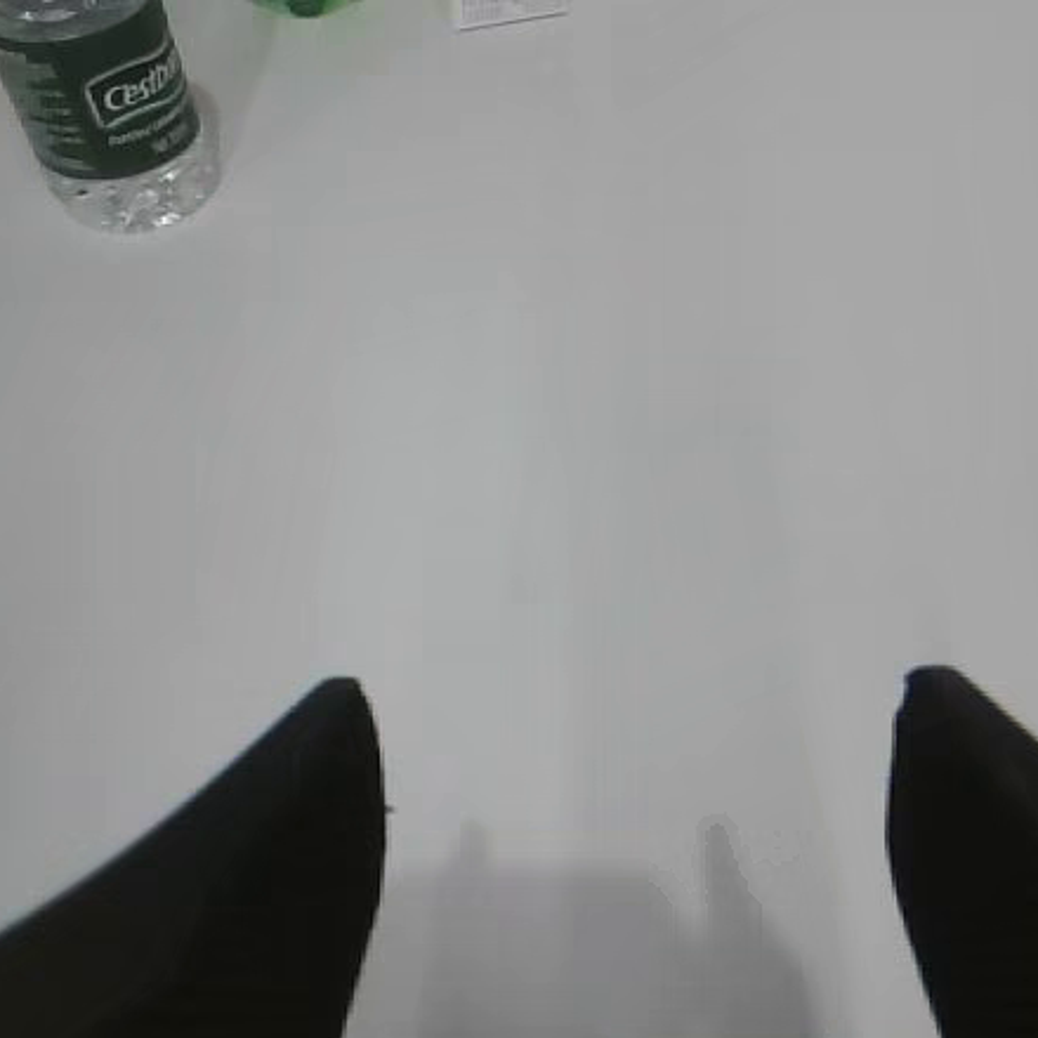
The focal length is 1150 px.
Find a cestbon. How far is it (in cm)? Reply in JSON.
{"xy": [95, 114], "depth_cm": 37.6}
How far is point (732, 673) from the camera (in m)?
0.320
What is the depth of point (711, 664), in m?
0.322
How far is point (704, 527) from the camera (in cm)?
34.9
